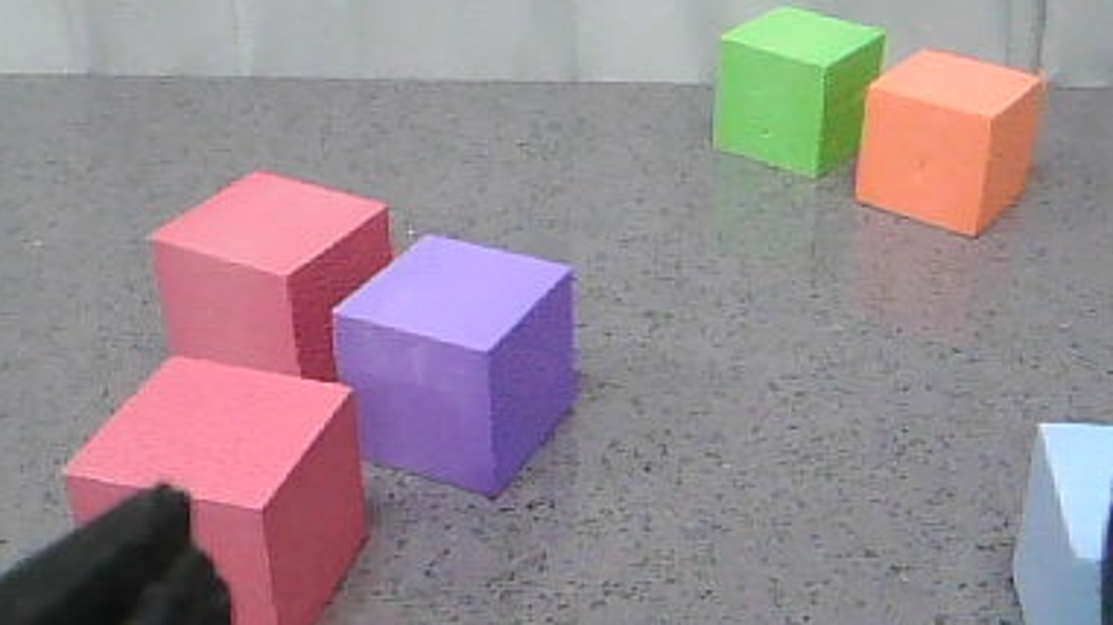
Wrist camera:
**Question:** If one person said the purple cube at (x=454, y=346) is left of the blue block at (x=1079, y=462) and another said the blue block at (x=1079, y=462) is left of the purple cube at (x=454, y=346), which claim would be wrong, the first claim or the second claim?
**Answer:** the second claim

**Question:** From the viewpoint of someone standing in front of the camera but facing away from the lens, on which side, left or right, does the purple cube at (x=454, y=346) sit relative to the blue block at (x=1079, y=462)?
**Answer:** left

